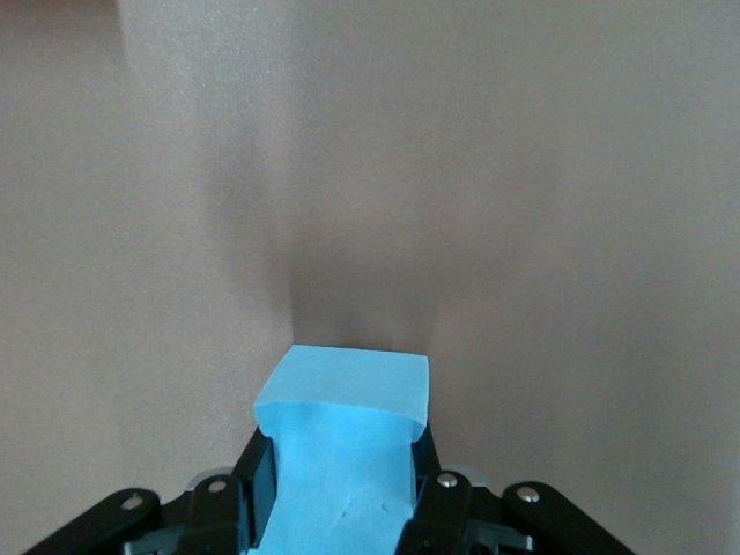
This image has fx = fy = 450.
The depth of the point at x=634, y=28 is 7.0 in.
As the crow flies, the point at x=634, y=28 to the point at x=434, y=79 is 3.3 in.
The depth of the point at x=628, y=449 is 8.6 in.
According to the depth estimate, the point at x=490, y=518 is 4.2 in from the camera.
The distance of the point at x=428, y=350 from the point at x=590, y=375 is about 3.1 in.
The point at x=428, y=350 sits 7.9 in from the camera.
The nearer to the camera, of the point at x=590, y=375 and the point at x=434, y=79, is the point at x=434, y=79.
